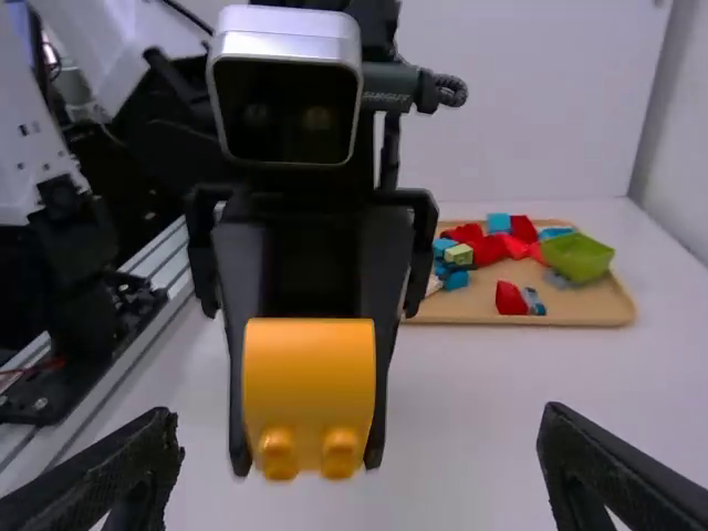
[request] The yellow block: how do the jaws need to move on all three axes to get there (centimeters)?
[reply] left: 1.2; up: 0.4; forward: 1.4
